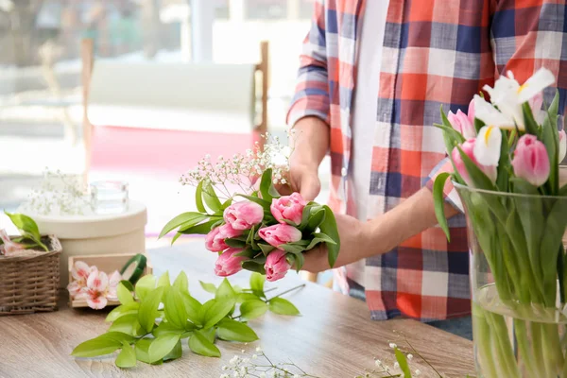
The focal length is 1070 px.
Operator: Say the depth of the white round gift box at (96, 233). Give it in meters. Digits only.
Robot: 1.94
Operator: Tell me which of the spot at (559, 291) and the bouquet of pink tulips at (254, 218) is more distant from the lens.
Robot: bouquet of pink tulips at (254, 218)
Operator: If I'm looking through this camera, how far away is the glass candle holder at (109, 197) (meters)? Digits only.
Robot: 1.98
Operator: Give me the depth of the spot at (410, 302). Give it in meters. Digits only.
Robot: 2.07
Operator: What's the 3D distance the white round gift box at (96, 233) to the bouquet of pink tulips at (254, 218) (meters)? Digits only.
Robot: 0.52
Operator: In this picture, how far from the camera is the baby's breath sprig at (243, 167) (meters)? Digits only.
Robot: 1.58
